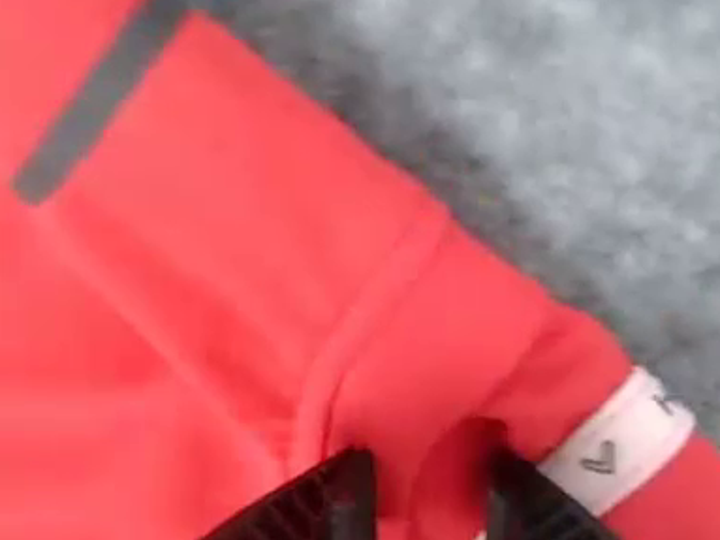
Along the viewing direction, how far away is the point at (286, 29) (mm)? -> It's roughly 102 mm from the lens.
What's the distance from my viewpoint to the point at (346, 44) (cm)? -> It's 10.2 cm away.
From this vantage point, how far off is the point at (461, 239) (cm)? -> It's about 10.3 cm away.
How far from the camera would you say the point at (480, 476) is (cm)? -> 11.7 cm, roughly.
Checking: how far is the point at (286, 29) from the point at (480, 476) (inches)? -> Somewhere around 2.5 in.
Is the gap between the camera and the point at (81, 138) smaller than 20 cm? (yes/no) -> Yes
